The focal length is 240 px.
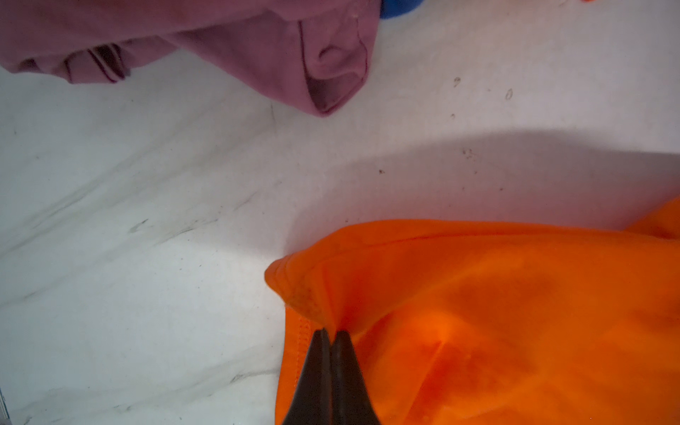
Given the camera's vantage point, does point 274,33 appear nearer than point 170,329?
Yes

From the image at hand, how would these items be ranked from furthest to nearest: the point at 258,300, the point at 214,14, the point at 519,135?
the point at 258,300, the point at 519,135, the point at 214,14

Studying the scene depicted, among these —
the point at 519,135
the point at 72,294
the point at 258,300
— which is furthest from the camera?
the point at 72,294

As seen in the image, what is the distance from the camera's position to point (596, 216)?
99 mm

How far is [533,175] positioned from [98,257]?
243mm

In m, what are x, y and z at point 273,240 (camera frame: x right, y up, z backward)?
(-0.033, -0.016, -0.128)

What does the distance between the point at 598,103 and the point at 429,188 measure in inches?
2.65

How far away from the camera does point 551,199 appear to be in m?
0.101

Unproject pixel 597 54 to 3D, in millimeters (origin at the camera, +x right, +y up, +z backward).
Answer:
(98, 54, -88)

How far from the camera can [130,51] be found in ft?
0.360

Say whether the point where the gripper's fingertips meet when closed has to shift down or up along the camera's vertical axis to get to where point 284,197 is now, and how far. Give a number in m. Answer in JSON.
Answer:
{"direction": "up", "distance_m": 0.056}

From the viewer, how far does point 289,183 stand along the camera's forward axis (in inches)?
4.72

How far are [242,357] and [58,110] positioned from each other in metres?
0.171

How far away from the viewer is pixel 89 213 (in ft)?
0.478

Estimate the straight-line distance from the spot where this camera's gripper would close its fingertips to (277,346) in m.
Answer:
0.064

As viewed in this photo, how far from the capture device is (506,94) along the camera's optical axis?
0.096m

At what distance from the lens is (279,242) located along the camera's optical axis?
0.128 metres

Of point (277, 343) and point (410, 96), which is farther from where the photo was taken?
point (277, 343)

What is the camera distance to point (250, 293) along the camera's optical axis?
0.138 metres

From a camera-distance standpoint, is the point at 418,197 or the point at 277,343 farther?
the point at 277,343

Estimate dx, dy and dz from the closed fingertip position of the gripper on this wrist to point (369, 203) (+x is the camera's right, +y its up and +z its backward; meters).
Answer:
(0.017, 0.053, -0.020)

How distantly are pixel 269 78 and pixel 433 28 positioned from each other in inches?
2.71

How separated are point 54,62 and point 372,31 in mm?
132

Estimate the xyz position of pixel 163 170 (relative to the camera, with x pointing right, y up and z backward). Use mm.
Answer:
(-94, 20, -131)

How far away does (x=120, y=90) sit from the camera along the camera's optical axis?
0.125 meters

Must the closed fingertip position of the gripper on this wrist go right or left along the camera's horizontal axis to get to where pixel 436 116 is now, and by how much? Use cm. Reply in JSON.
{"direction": "right", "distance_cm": 4.3}

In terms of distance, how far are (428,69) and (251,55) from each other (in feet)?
0.239
